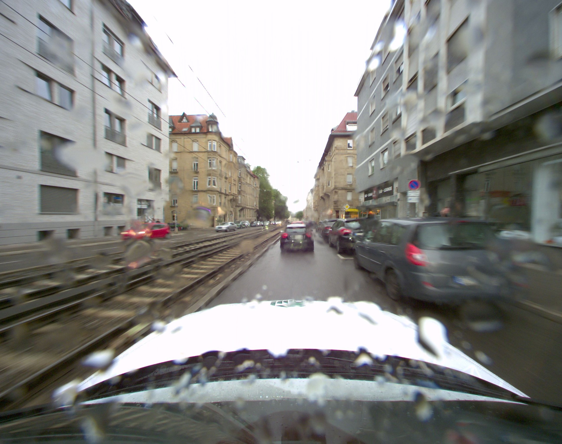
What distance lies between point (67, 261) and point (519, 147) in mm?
15089

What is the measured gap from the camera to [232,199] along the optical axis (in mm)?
50444

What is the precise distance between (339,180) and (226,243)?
1175 inches

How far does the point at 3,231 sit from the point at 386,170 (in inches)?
941

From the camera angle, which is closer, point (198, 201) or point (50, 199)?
point (50, 199)

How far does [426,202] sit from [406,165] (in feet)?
9.39

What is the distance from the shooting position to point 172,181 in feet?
137

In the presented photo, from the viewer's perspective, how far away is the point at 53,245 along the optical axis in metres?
12.6

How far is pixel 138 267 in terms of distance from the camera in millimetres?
7220

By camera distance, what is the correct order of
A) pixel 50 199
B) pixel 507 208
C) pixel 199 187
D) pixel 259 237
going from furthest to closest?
1. pixel 199 187
2. pixel 259 237
3. pixel 50 199
4. pixel 507 208

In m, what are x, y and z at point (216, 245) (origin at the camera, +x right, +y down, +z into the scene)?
(-4.58, 1.60, 14.03)

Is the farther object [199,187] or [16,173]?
[199,187]

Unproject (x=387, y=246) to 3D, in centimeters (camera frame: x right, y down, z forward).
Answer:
(210, 52, 433)

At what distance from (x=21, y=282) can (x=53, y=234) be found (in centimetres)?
1226

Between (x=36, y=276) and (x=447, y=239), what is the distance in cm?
963

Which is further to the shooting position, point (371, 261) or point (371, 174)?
point (371, 174)

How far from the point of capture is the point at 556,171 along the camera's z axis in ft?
23.6

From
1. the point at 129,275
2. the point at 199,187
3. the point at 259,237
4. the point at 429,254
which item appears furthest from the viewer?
the point at 199,187

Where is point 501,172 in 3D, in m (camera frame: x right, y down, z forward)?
(9.35, -2.05, 9.07)

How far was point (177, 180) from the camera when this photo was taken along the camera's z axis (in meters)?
41.1

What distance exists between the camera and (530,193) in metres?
5.94

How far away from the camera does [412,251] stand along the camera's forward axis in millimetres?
3533

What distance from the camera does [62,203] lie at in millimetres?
14565
